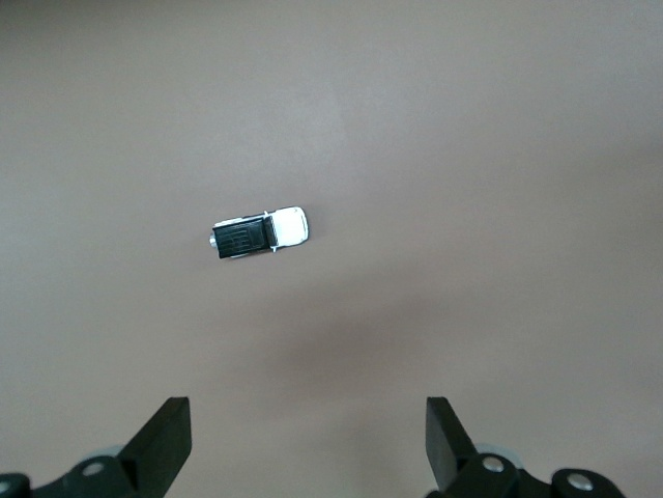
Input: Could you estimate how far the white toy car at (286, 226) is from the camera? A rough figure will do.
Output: The range from the camera to the white toy car at (286, 226) is 22 inches.
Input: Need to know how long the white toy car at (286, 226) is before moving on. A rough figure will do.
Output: In the real world, the longest dimension of the white toy car at (286, 226) is about 5 inches.
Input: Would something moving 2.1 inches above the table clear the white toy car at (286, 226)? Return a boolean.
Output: True
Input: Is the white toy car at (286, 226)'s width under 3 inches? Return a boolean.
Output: True
